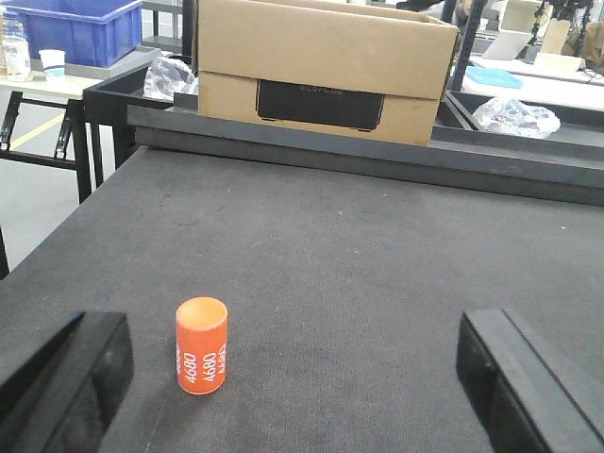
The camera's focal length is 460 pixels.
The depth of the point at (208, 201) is 75.8 cm.
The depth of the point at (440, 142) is 110.7 cm.
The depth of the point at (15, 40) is 127.2 cm.
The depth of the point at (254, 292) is 56.9 cm.
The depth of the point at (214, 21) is 81.9 cm.
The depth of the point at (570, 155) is 112.6 cm.
